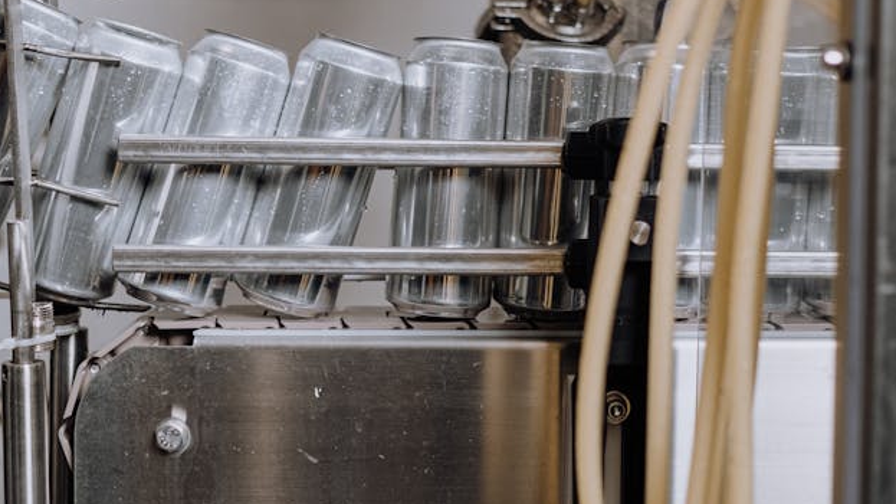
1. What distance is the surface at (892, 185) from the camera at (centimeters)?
80.5 centimeters
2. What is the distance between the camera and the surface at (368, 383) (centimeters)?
113.2 centimeters
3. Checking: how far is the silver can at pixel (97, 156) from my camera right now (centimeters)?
117.6 centimeters
